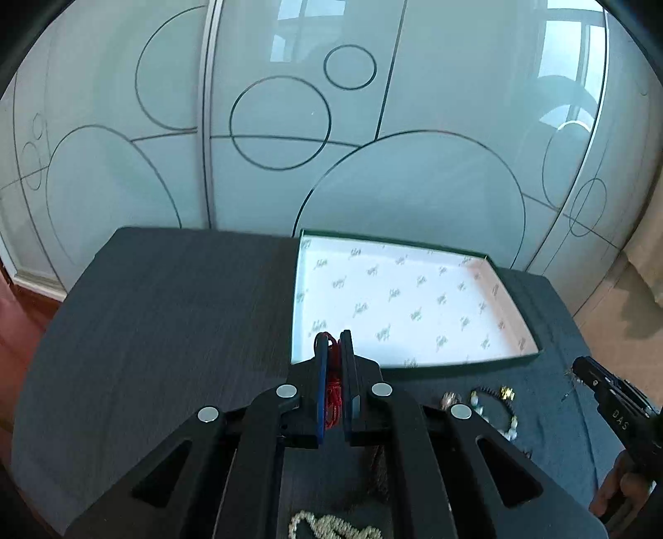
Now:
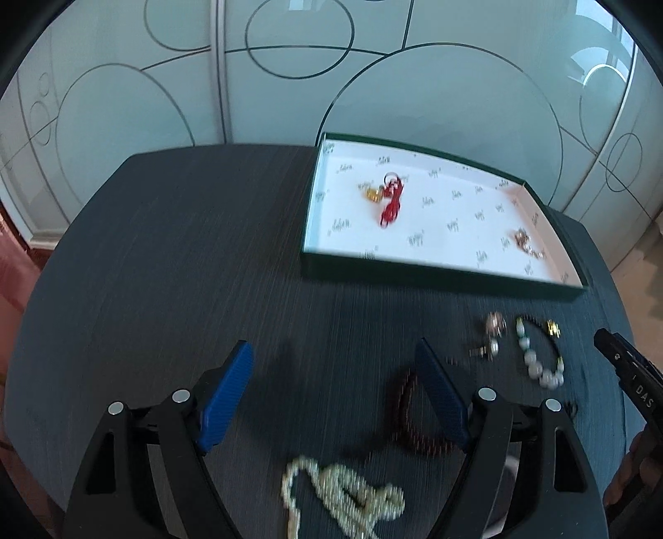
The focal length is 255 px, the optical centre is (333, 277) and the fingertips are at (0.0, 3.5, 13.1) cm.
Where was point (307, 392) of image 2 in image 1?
[302, 465]
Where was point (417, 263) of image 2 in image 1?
[380, 363]
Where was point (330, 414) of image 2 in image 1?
[320, 479]
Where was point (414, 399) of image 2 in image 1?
[383, 464]
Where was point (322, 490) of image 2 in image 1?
[318, 532]
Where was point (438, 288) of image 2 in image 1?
[401, 378]
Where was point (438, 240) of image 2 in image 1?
[403, 331]
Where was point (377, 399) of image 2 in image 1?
[354, 466]
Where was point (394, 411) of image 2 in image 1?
[368, 474]
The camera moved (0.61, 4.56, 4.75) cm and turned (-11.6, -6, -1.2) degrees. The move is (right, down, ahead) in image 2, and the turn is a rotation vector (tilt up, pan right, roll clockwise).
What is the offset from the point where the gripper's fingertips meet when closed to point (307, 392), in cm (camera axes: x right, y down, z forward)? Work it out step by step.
Match in image 1: (302, 465)
Lens distortion: too large to triangulate
Depth ≈ 14.8 cm
Right of the camera ≈ -1.6 cm
Down from the camera ≈ 7.3 cm
From the fingertips = (right, down, depth) − fingertips = (-1.6, 7.3, 14.8) − (0.0, 3.5, 13.1) = (-1.6, 3.8, 1.7) cm
Would the fingertips close on that exact spot? no
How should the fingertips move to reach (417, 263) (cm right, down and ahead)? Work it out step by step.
Match in image 1: (380, 363)
Lens distortion: too large to triangulate
Depth ≈ 17.1 cm
Right of the camera ≈ 5.8 cm
Down from the camera ≈ -0.9 cm
From the fingertips = (right, down, depth) − fingertips = (5.8, -0.9, 17.1) − (0.0, 3.5, 13.1) = (5.8, -4.4, 4.0) cm
Would the fingertips close on that exact spot? no
